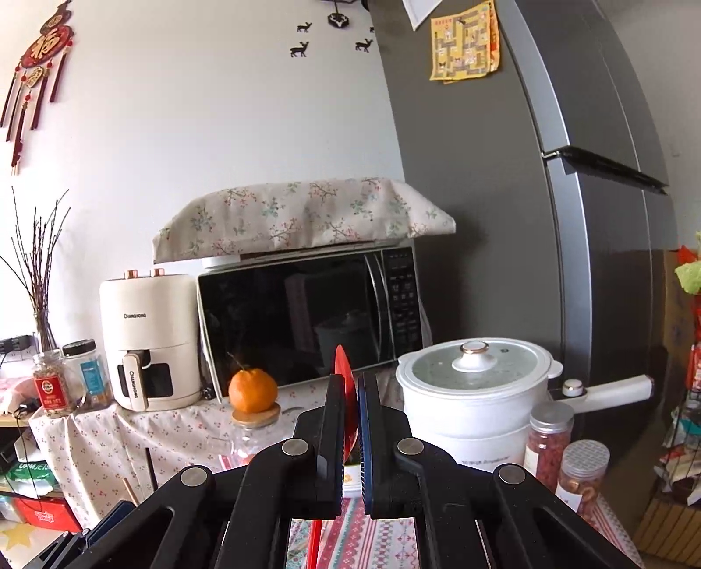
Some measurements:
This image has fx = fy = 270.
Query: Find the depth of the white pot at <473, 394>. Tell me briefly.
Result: From the viewpoint of this photo, the white pot at <473, 394> is 14.1 inches away.
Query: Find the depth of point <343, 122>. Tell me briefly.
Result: From the viewpoint of this photo, point <343, 122> is 38.5 inches away.
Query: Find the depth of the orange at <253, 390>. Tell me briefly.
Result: From the viewpoint of this photo, the orange at <253, 390> is 19.1 inches away.
